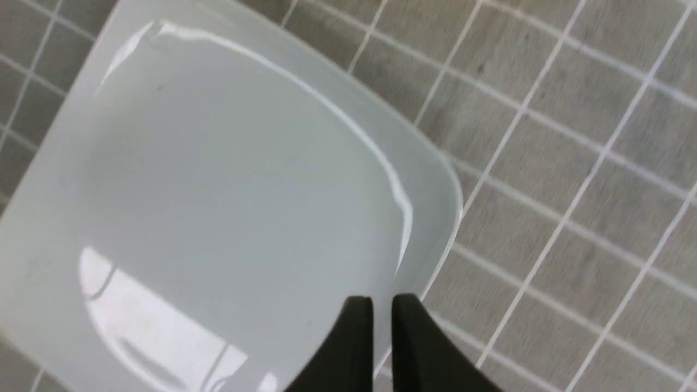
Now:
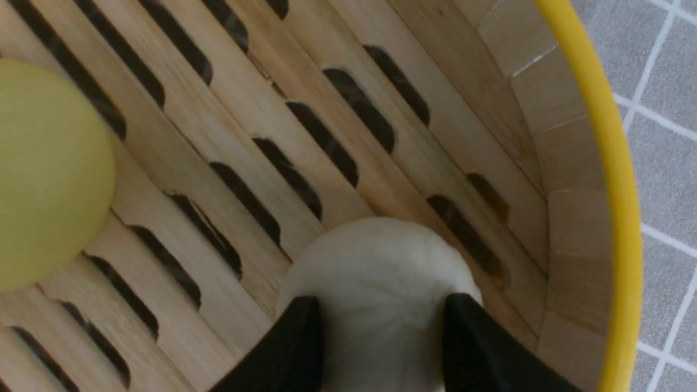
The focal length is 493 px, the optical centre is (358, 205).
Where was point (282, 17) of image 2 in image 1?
out of view
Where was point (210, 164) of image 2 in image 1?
out of view
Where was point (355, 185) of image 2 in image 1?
out of view
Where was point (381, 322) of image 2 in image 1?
out of view
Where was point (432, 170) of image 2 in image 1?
out of view
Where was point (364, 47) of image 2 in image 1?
out of view
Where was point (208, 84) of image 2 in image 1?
out of view
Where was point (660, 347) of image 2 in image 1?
out of view
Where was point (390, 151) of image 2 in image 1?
out of view
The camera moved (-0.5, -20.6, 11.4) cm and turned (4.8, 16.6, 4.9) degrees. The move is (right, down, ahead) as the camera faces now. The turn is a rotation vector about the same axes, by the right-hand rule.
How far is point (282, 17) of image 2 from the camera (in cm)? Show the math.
Match in image 1: out of view, so can't triangulate
Depth by eye ~ 14.7 cm
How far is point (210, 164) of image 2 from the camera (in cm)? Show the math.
Match in image 1: out of view, so can't triangulate
Depth by eye ~ 14.5 cm
